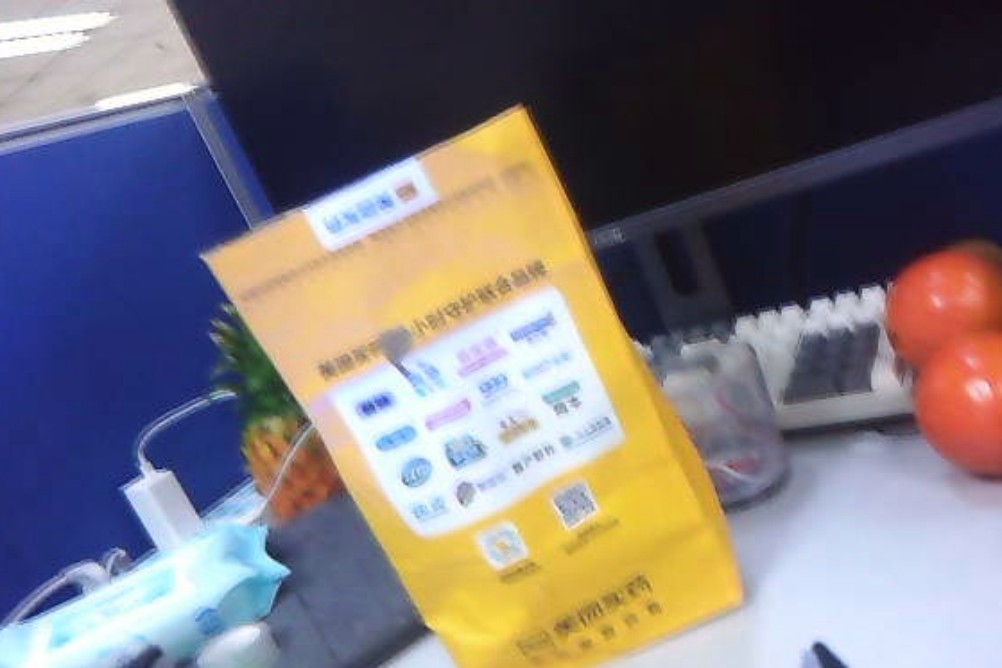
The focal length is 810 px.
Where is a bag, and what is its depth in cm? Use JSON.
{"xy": [429, 307], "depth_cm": 36.8}
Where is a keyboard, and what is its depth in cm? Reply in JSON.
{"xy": [834, 371], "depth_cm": 55.2}
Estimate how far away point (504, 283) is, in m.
0.368
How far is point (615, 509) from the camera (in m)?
0.405
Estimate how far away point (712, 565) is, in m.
0.418
